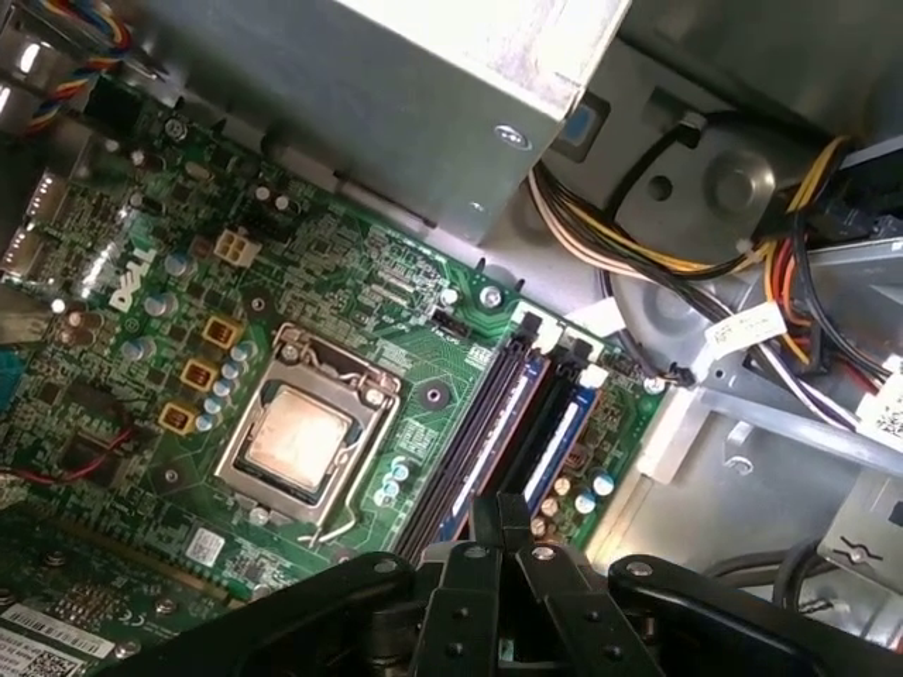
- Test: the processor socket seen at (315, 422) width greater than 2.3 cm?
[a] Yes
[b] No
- a
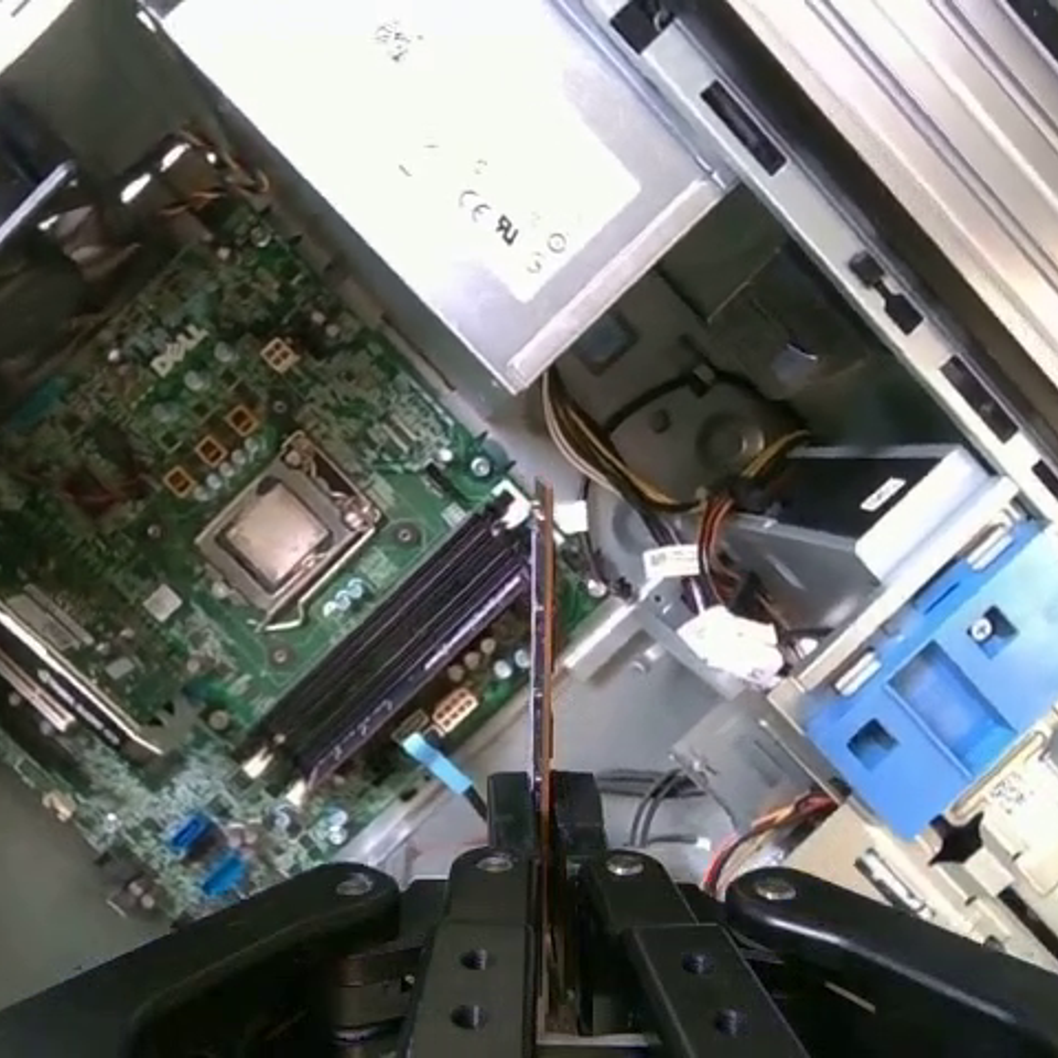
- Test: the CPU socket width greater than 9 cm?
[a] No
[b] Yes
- a
